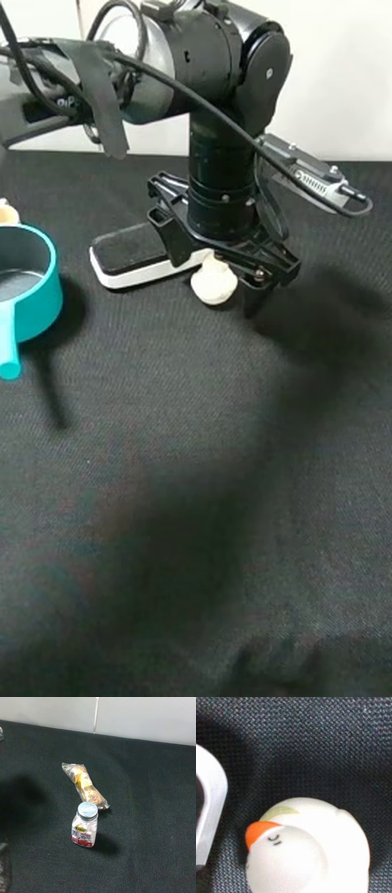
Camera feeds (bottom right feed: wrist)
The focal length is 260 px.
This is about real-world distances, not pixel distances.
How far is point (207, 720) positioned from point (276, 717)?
1.16 inches

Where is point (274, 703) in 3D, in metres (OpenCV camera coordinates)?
(-0.008, -0.038, 0.112)

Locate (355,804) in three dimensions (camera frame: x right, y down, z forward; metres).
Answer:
(0.028, 0.004, 0.121)

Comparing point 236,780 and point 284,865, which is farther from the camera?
point 236,780

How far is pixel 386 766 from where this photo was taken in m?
0.114

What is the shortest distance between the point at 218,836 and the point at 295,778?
0.048m

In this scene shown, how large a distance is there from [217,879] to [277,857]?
6.1 centimetres

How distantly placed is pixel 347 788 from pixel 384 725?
3.2cm

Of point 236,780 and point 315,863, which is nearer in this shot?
point 315,863

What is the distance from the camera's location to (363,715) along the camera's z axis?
0.109 meters

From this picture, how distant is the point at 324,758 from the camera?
0.381 ft

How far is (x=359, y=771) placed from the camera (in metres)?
0.116

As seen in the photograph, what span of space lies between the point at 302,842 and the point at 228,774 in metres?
0.051

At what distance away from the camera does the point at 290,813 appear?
10.1 centimetres

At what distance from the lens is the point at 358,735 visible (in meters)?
0.111

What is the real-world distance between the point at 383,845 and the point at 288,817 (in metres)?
0.053

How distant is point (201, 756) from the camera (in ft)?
0.339

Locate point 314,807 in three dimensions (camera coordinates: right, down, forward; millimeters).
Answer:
(8, 5, 103)

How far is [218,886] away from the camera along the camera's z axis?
0.143m

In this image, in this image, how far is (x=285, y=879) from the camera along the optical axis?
95 mm

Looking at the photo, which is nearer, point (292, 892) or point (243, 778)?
point (292, 892)
